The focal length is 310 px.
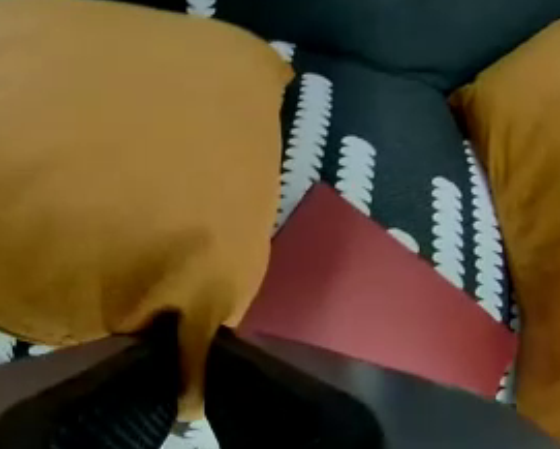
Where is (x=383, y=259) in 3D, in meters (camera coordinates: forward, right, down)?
(0.298, 0.095, 0.033)

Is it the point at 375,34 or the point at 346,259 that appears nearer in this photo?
the point at 346,259

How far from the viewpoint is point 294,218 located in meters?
0.29

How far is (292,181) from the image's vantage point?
14.08 inches

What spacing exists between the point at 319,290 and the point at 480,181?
1.048 ft

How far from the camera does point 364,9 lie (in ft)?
1.32

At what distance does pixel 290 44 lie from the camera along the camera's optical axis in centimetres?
46.4

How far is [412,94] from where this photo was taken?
0.48 meters

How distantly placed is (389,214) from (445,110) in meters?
0.24

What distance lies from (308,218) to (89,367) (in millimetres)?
237

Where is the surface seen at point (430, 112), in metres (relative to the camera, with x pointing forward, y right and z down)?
(0.470, 0.242, -0.164)

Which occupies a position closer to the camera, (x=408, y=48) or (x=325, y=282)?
(x=325, y=282)

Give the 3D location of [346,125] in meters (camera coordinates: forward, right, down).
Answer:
(0.415, 0.092, -0.130)

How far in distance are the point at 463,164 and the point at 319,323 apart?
1.093ft

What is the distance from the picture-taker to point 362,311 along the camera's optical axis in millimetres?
278

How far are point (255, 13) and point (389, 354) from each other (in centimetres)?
47.1

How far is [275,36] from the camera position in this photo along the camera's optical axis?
45.1 cm

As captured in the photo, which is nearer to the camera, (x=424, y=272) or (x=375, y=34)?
(x=424, y=272)

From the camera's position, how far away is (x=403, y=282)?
29.6 centimetres

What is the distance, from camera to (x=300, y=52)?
1.543 ft

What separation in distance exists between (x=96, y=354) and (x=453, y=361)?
31.1cm
